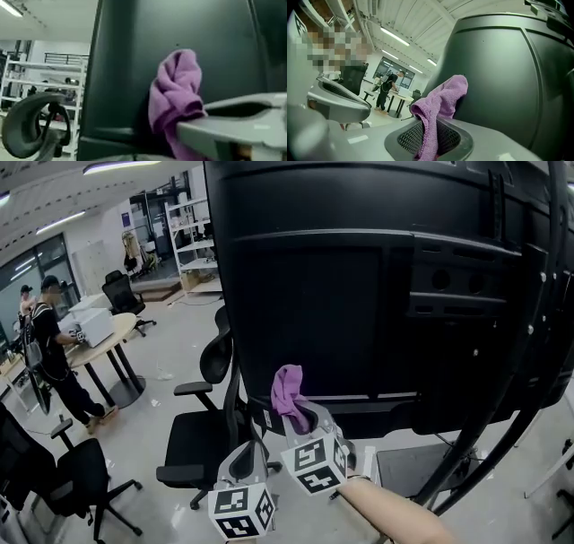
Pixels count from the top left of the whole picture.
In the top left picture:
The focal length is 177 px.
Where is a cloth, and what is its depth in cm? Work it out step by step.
Location: (174, 91)
Edge pixels: (148, 125), (203, 109)
Size in the image = √((203 − 148)² + (125 − 109)²) = 57 px
True size ≈ 5.5 cm
Distance = focal length × true size / size in the image = 177 × 5.5 / 57 = 17.1 cm
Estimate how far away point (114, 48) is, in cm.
24.9
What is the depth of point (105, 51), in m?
0.247
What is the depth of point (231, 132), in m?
0.110
